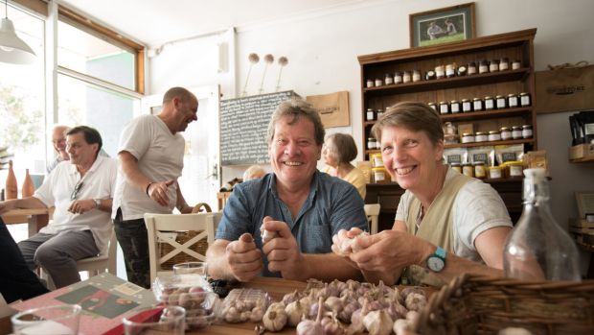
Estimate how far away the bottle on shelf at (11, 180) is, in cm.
284.4
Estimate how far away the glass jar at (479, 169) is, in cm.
341.4
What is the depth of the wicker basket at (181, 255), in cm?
199.6
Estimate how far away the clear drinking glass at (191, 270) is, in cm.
89.6
